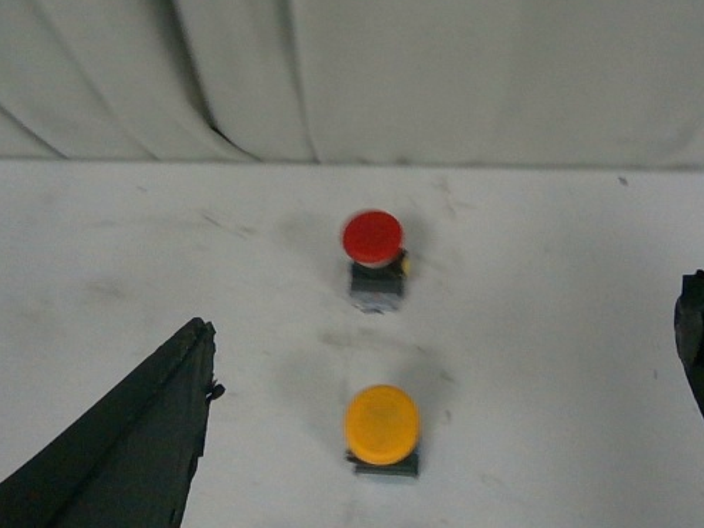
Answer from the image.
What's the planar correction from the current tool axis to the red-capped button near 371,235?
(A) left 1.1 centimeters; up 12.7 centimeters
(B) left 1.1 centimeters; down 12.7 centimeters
(B)

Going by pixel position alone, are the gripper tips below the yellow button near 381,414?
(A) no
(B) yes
(A)

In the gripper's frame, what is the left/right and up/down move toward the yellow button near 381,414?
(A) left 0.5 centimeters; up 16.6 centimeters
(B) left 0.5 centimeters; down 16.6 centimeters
(B)

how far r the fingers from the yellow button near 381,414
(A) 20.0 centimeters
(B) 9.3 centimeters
(A)

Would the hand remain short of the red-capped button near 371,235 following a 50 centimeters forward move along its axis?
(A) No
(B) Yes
(A)

